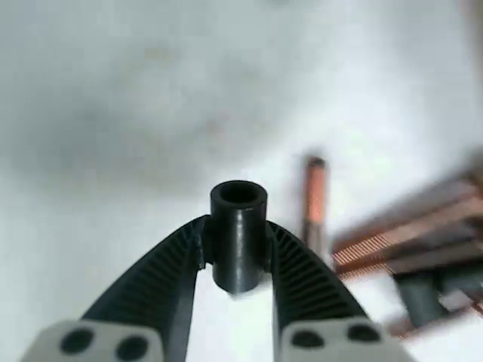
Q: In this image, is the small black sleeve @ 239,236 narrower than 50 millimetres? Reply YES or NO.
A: YES
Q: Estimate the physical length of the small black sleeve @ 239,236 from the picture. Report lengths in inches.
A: 1.7 inches
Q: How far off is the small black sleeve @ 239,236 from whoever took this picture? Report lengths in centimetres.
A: 12.1 centimetres
